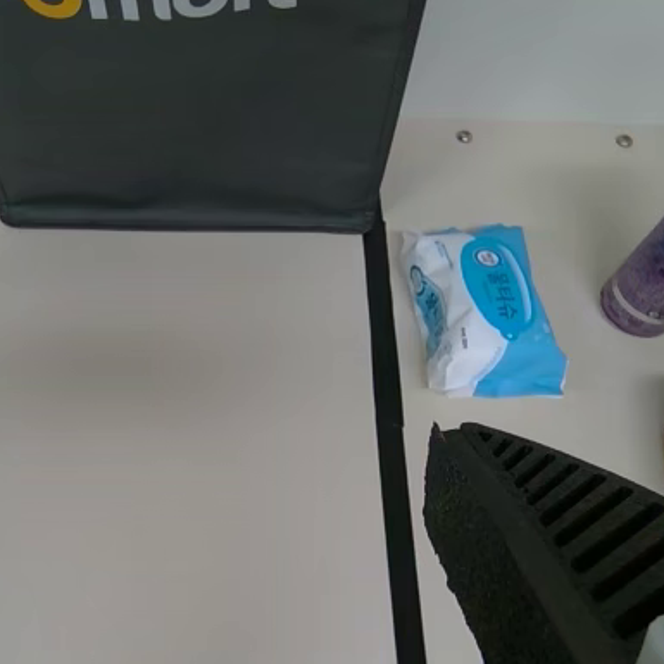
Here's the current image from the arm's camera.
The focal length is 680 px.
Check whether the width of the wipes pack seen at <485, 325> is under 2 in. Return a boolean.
False
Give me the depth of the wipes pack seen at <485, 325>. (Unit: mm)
440 mm.
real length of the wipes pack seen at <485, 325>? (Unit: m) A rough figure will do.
0.12 m.
